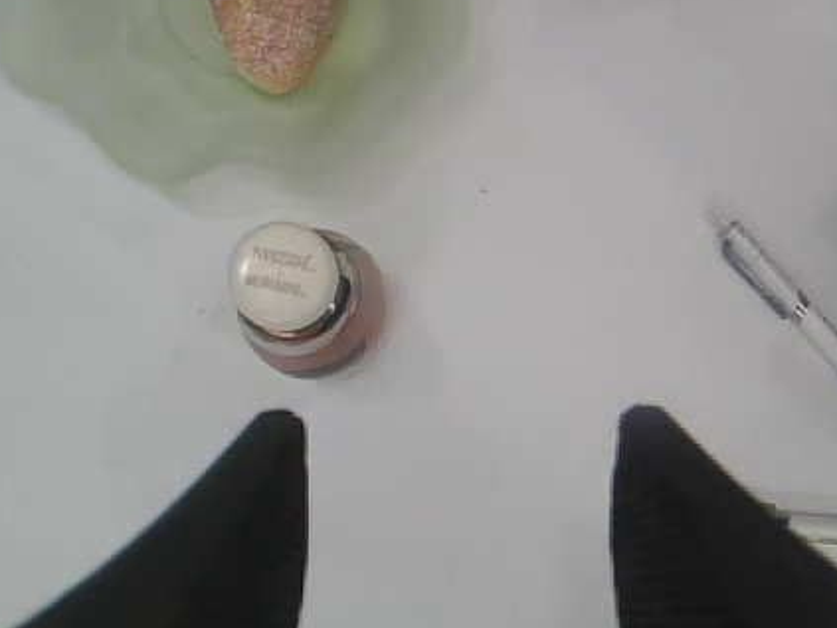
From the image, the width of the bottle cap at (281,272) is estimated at 1.3 inches.
